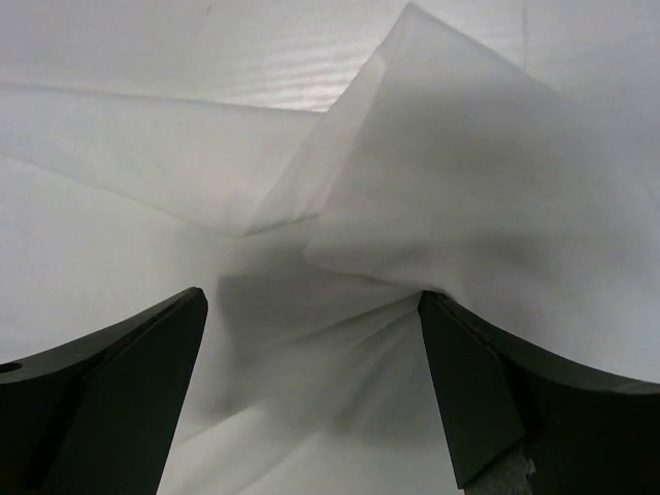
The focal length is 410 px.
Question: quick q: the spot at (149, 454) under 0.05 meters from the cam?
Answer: No

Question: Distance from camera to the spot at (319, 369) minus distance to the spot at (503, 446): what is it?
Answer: It's 0.081 meters farther away.

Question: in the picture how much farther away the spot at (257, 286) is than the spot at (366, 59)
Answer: About 0.027 meters further away.

